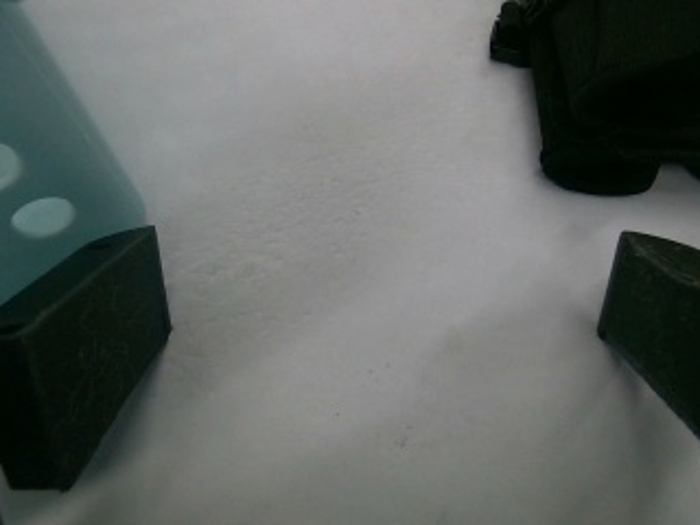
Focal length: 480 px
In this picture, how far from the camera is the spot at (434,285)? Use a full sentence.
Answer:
The image puts the spot at (434,285) at a depth of 10.3 cm.
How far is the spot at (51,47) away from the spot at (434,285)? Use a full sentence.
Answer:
The spot at (51,47) and the spot at (434,285) sit about 12.1 cm from each other.
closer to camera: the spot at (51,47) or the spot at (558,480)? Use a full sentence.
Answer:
Of the spot at (51,47) and the spot at (558,480), nearest the camera position is the spot at (558,480).
